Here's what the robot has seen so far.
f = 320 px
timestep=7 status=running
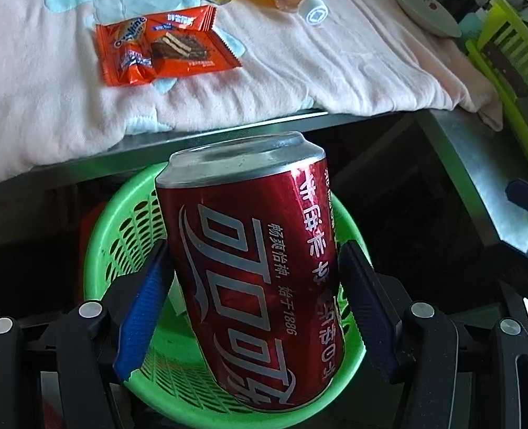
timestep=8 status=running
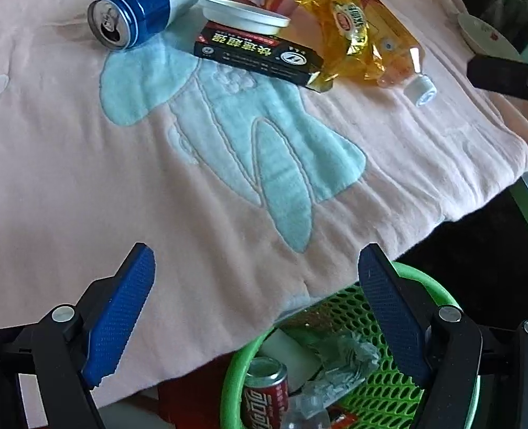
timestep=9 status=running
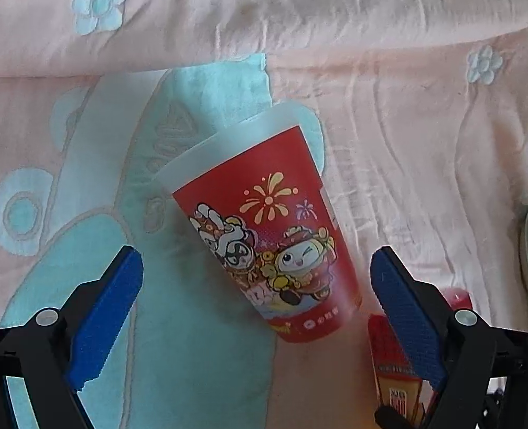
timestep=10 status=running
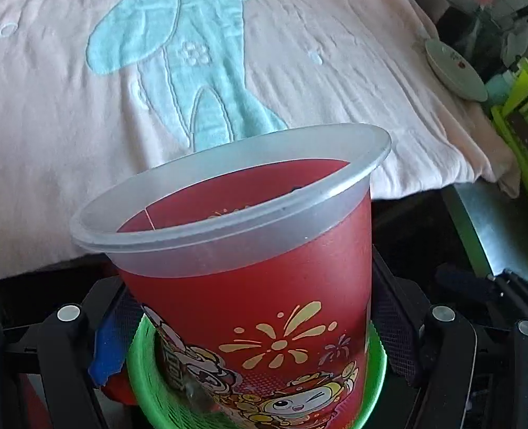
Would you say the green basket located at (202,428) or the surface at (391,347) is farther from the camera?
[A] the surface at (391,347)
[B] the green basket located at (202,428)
[B] the green basket located at (202,428)
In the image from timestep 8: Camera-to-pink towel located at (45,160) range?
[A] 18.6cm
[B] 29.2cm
[A] 18.6cm
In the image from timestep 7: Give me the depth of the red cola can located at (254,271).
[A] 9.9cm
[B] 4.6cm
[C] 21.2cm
[A] 9.9cm
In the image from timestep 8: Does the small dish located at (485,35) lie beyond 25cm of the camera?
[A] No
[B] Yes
[B] Yes
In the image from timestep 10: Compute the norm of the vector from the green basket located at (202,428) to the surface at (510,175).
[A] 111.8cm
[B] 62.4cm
[B] 62.4cm
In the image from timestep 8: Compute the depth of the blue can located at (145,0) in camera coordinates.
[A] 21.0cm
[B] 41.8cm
[A] 21.0cm
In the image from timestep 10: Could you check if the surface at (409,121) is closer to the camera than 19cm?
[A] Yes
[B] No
[B] No
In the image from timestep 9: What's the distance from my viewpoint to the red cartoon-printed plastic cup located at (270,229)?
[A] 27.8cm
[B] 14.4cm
[B] 14.4cm
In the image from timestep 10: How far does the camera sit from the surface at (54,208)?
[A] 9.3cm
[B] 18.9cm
[B] 18.9cm
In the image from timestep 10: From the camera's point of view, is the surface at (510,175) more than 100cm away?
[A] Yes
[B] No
[B] No
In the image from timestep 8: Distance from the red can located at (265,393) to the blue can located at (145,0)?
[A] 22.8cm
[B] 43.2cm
[B] 43.2cm
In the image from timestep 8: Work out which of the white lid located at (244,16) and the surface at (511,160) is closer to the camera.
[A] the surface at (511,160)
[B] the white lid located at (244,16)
[B] the white lid located at (244,16)
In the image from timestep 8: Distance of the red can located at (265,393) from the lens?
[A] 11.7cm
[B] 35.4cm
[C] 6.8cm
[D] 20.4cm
[B] 35.4cm
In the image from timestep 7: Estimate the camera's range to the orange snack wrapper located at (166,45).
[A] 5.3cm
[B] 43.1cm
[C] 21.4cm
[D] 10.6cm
[C] 21.4cm
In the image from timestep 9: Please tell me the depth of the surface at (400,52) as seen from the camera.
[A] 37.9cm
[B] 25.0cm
[B] 25.0cm
